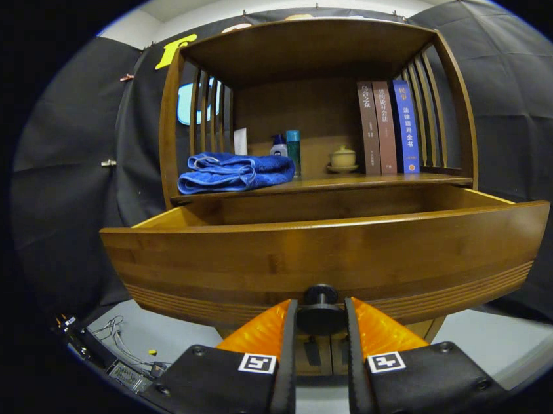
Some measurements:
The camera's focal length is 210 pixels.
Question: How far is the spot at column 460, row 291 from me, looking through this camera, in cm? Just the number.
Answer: 12.2

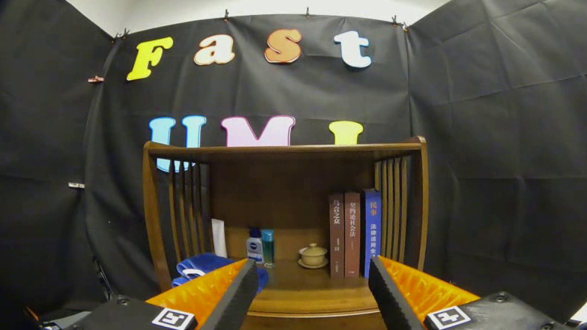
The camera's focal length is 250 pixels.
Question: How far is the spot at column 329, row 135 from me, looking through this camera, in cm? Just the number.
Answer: 111.9

